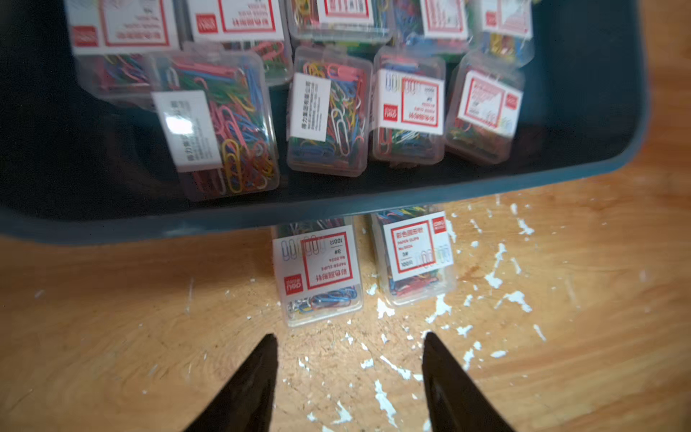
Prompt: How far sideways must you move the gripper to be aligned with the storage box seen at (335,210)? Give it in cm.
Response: left: 0.6

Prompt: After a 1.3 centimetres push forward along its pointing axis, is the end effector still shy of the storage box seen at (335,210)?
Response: yes

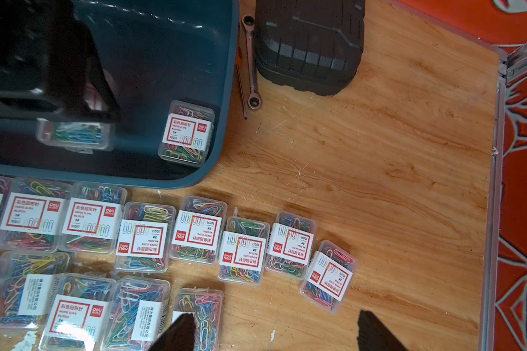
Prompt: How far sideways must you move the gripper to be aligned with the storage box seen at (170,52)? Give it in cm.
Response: left: 14.8

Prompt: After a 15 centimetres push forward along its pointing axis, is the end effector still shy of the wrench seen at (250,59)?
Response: yes

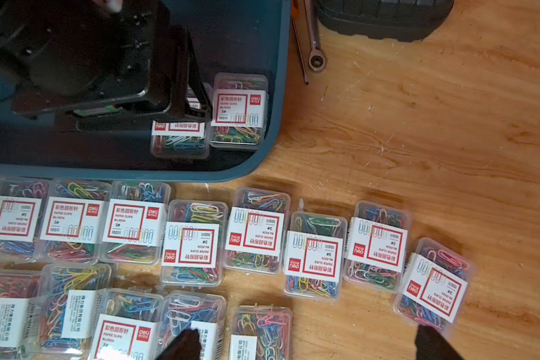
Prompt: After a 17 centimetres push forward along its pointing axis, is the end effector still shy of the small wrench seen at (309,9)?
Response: yes

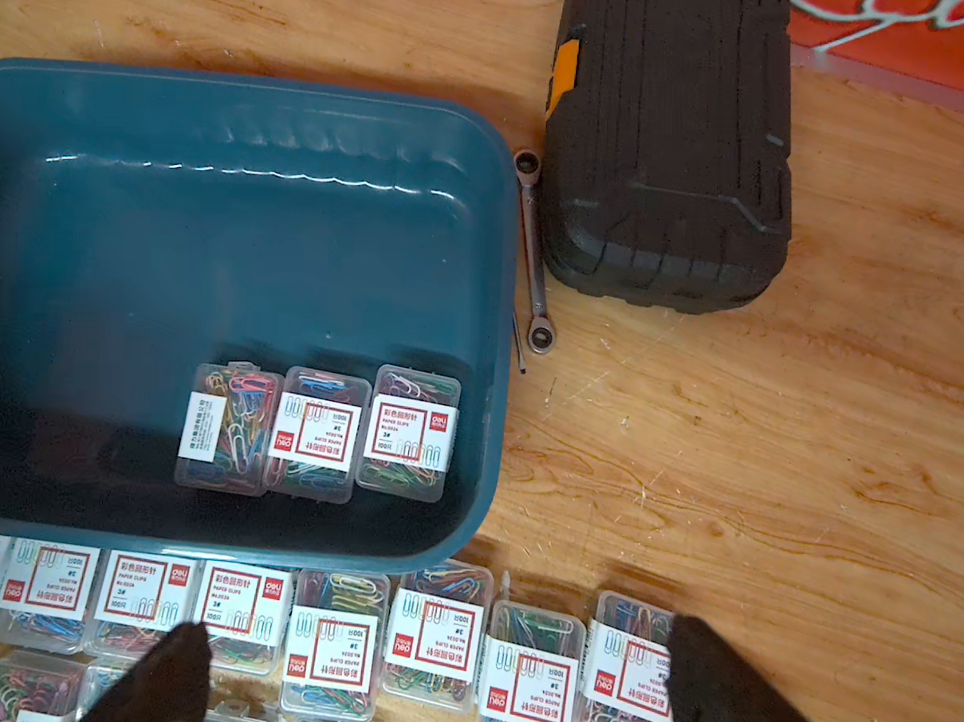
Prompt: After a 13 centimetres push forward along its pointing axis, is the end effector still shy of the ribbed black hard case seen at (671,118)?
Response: yes

